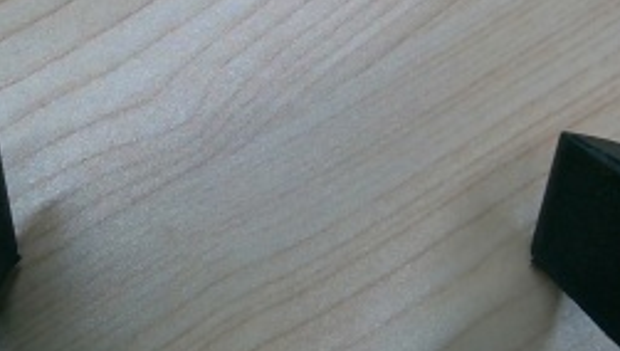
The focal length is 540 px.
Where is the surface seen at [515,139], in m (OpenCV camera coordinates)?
(0.040, -0.007, 0.111)

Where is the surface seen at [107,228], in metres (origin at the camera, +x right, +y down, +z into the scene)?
(-0.037, 0.010, 0.094)

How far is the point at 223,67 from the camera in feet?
0.354

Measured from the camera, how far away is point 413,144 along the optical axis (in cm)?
10.8

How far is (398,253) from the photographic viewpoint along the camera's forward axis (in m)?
0.100

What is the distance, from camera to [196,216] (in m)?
0.097

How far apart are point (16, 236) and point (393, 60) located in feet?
0.267

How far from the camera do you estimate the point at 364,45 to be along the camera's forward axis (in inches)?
4.50

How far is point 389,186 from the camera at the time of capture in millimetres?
104

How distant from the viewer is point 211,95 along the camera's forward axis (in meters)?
0.105

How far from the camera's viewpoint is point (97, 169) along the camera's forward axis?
9.7 centimetres

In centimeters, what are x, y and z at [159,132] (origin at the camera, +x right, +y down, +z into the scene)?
(-2.9, -0.8, 10.1)

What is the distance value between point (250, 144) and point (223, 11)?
3.1 centimetres

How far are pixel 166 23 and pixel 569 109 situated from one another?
0.084 meters

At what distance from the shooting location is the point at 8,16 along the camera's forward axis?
10.5cm

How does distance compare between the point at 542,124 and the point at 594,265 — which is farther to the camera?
the point at 542,124

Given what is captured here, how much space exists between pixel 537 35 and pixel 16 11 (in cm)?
11.1

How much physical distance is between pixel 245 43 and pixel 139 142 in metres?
0.030

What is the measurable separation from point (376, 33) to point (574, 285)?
0.200ft

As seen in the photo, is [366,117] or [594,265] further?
[366,117]

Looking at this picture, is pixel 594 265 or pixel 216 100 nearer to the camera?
pixel 594 265
